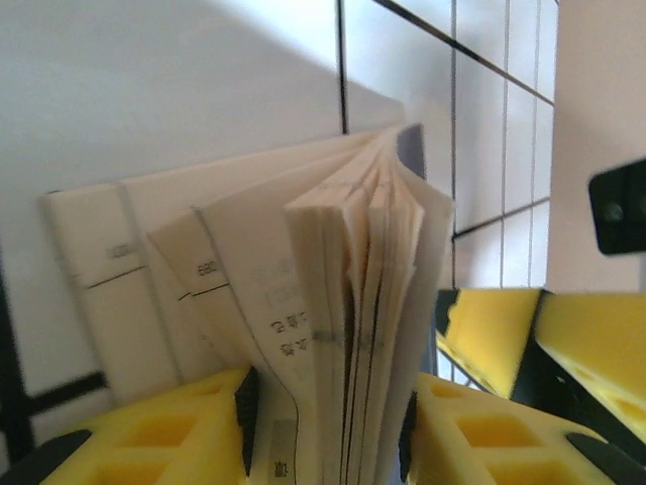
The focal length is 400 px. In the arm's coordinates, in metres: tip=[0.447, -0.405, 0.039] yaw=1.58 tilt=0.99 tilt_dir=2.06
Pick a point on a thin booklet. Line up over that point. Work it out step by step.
Thin booklet: pixel (343, 303)
Spot straight below the gripper: (317, 387)
Gap right in the picture: about -0.013 m (measured in the arm's xy plane; from this camera angle, the point appears right of the landing spot)
Gap up in the picture: about 0.024 m
Picture right, in the arm's axes = (cos(yaw), sin(yaw)) = (cos(1.58), sin(1.58)) = (-0.009, 1.000)
Picture up, in the arm's axes = (-sin(yaw), cos(yaw)) = (-1.000, -0.009)
Move = gap right * picture right + gap up * picture up = -0.013 * (-0.009, 1.000) + 0.024 * (-1.000, -0.009) = (-0.024, -0.013) m
New position = tip + move = (0.447, -0.405) + (-0.024, -0.013) = (0.423, -0.418) m
Length of the move = sqrt((-0.024)^2 + (-0.013)^2) = 0.027 m
Lined up to begin with (within 0.02 m)? 0.027 >= 0.02, so no
